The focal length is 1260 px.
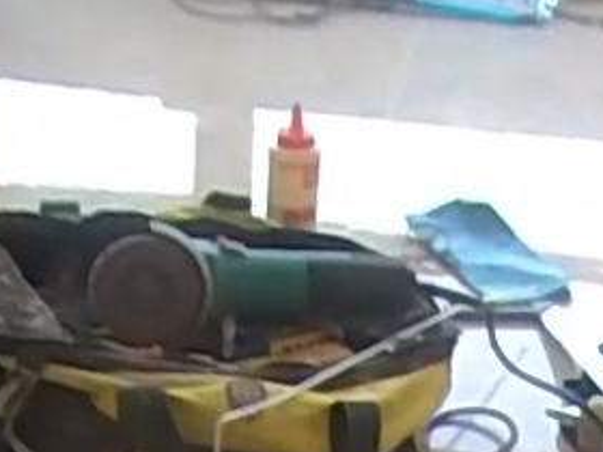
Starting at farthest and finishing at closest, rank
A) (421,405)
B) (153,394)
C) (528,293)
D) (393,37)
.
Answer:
(393,37)
(528,293)
(421,405)
(153,394)

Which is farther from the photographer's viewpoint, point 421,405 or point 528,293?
point 528,293

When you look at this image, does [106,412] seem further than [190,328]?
No

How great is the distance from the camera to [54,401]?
1016mm

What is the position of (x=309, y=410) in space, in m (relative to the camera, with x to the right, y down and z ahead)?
(0.006, 0.150, 1.023)

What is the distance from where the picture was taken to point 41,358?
1.019 meters

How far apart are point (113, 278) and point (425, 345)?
0.289m

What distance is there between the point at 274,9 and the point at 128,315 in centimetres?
183.7

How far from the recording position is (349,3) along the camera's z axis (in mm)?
2895

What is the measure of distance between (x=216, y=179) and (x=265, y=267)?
1151mm

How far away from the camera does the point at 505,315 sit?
148.2cm

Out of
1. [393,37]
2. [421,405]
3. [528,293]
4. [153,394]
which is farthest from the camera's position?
[393,37]

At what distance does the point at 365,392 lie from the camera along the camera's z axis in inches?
42.06

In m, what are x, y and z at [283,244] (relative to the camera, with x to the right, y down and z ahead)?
(-0.018, 0.018, 1.235)

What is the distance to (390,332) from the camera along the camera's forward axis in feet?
3.947

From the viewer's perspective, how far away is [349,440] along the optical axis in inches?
40.37

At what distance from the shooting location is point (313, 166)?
1390 mm

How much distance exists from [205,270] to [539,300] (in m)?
0.521

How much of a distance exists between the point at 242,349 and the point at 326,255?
0.394 ft

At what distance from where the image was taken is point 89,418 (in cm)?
101.1

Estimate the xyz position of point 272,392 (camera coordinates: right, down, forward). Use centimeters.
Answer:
(-2.4, 13.7, 102.7)

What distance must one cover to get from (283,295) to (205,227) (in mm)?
118

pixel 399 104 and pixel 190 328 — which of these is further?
pixel 399 104
